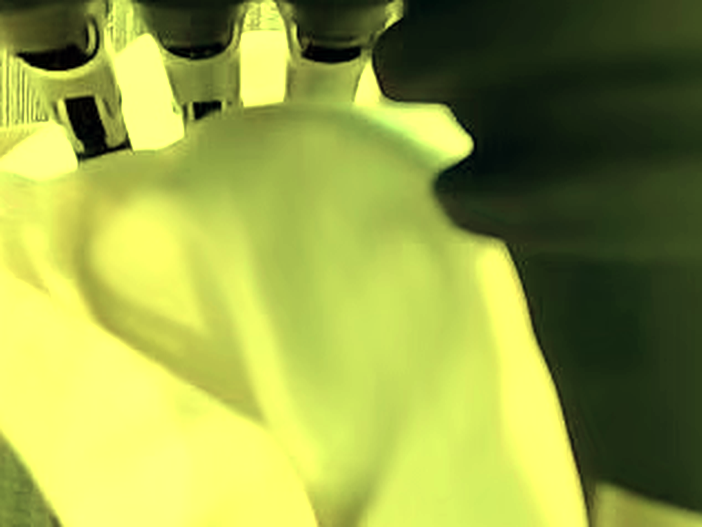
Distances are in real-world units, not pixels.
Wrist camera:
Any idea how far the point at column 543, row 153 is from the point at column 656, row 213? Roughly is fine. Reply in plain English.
The actual distance between the point at column 543, row 153 and the point at column 656, row 213 is close to 1 cm.
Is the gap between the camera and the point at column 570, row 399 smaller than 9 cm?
yes
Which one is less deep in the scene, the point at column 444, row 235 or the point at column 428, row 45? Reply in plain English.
Comparing the point at column 444, row 235 and the point at column 428, row 45, the smaller distance from the camera belongs to the point at column 428, row 45.
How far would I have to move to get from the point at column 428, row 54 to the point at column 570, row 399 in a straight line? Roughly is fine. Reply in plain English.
Going straight from the point at column 428, row 54 to the point at column 570, row 399 covers 3 cm.
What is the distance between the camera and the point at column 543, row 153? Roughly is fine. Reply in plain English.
The point at column 543, row 153 appears at a camera distance of 6 cm.
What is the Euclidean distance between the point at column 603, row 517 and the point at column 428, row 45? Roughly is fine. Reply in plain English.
In the real scene, the point at column 603, row 517 and the point at column 428, row 45 are separated by 5 cm, point to point.
